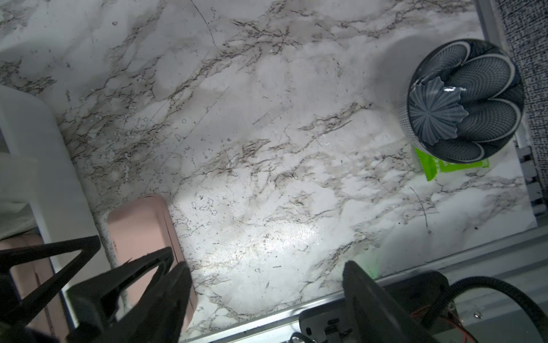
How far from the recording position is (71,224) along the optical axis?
0.760 ft

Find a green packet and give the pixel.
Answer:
[445,166]

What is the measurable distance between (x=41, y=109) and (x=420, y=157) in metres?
0.49

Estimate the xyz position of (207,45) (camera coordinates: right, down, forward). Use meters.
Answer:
(-0.082, -0.155, 0.260)

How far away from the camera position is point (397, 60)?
0.825ft

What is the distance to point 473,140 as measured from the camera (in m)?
0.21

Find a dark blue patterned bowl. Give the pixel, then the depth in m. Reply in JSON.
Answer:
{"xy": [465, 101], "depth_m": 0.226}

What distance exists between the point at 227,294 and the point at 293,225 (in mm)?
130

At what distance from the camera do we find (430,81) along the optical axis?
0.755 ft

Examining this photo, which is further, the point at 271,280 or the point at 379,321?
the point at 271,280

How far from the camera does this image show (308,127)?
25.9 centimetres

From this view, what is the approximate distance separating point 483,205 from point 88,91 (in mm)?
558

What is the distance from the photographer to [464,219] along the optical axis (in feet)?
0.84

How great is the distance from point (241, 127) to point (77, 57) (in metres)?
0.25

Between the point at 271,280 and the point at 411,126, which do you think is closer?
the point at 411,126

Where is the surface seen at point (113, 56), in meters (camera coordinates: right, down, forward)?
(-0.215, -0.144, 0.267)

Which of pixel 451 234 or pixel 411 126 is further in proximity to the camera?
pixel 451 234

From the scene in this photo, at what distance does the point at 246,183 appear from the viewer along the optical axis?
26.4cm

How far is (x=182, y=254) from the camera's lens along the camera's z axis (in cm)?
26.6
